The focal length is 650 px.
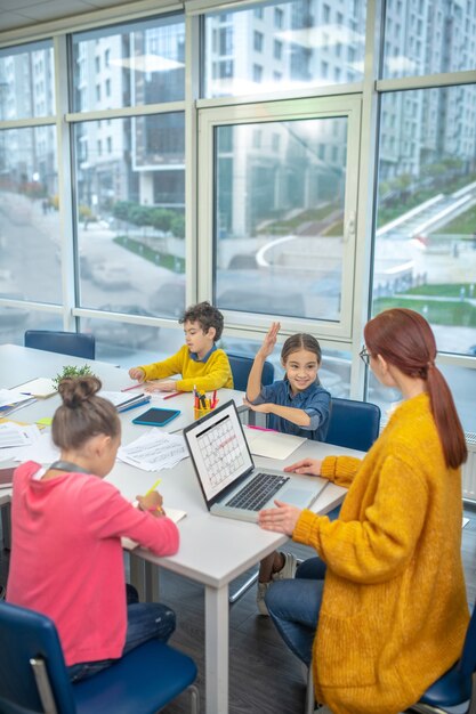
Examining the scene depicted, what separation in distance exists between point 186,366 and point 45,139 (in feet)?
10.4

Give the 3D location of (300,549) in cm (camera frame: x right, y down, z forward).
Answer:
(32, 99, 338)

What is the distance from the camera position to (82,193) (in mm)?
5668

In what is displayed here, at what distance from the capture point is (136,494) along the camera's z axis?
214 centimetres

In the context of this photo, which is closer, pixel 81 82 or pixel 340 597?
pixel 340 597

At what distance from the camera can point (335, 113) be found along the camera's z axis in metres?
4.13

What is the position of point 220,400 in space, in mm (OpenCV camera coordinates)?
(-84, 216, 3217)

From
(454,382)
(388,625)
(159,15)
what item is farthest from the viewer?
(159,15)

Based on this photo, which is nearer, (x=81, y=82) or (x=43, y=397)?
(x=43, y=397)

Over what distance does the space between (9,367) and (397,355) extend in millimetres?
2789

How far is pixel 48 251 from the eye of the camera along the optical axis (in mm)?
5973

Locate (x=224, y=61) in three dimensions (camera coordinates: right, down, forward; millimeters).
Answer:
(-97, -2093, 4625)

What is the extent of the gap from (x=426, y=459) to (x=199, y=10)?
397cm

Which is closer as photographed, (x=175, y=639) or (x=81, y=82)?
(x=175, y=639)

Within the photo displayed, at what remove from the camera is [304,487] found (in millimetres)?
2223

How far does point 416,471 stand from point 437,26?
10.3 feet

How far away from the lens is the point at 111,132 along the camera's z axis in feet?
17.4

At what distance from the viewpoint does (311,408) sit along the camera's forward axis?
2.71 metres

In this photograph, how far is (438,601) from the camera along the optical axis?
5.65 feet

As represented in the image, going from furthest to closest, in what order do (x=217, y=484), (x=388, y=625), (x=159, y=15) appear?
1. (x=159, y=15)
2. (x=217, y=484)
3. (x=388, y=625)

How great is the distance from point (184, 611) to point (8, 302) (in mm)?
4201

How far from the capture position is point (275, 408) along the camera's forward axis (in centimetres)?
264

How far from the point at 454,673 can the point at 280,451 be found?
103cm
